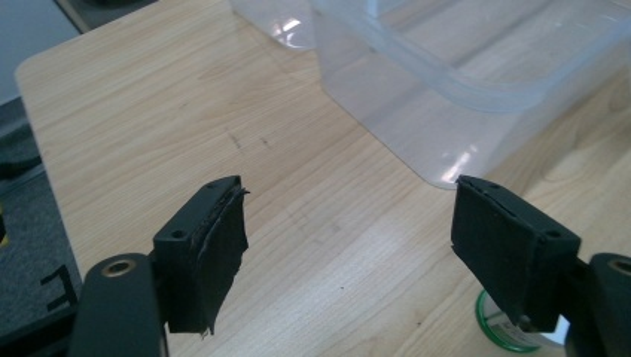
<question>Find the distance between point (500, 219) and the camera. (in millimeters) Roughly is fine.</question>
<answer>79</answer>
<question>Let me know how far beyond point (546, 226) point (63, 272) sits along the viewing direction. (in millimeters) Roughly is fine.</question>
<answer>770</answer>
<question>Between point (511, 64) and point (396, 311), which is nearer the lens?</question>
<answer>point (396, 311)</answer>
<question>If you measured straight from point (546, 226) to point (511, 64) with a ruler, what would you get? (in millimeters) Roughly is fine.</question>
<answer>291</answer>
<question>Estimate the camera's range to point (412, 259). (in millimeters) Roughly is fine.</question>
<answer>214</answer>
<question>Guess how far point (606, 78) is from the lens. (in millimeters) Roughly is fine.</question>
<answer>280</answer>
